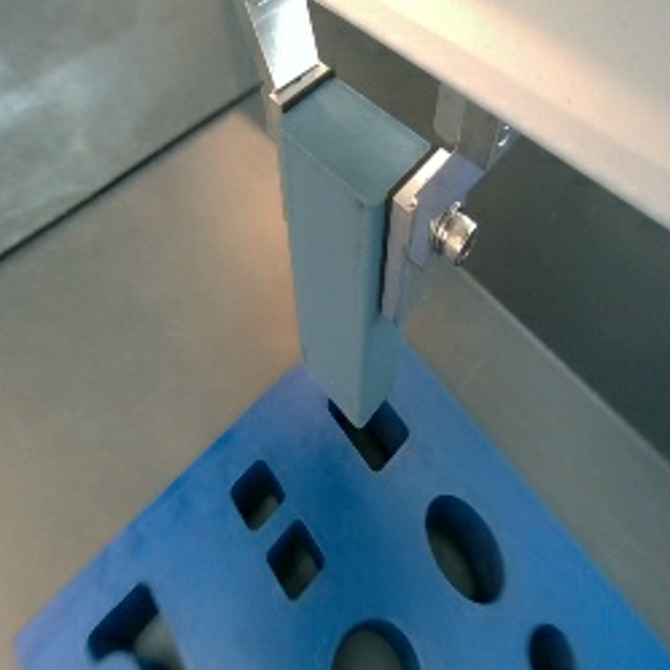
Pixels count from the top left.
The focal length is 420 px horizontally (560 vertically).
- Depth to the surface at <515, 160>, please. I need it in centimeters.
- 28.9 centimeters.
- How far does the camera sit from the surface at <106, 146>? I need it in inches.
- 14.7 inches.
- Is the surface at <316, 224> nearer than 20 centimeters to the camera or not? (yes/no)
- Yes.
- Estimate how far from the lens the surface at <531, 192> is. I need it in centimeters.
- 28.8 centimeters.
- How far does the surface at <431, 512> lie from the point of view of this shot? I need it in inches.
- 9.5 inches.
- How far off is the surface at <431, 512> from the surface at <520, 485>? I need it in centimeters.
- 4.9 centimeters.
